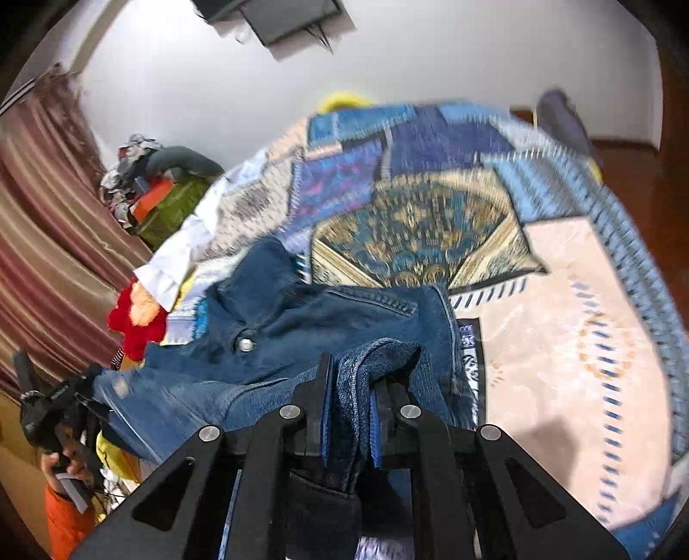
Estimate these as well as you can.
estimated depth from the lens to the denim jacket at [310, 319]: 10.4 inches
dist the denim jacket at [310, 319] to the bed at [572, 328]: 9.5 inches
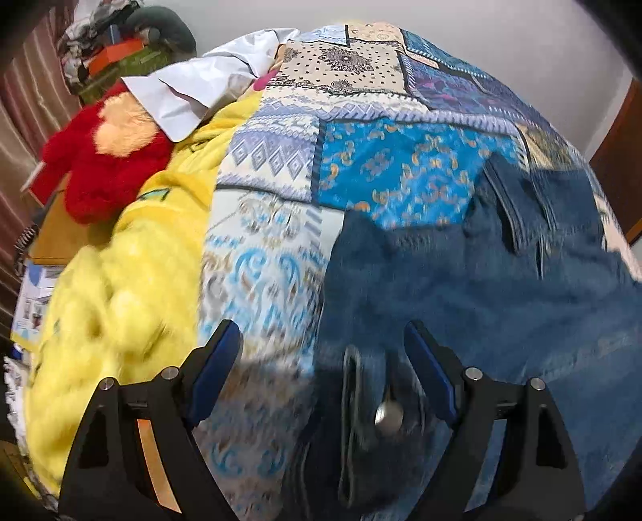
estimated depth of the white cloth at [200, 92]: 11.4 inches
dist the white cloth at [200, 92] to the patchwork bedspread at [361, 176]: 11.9 inches
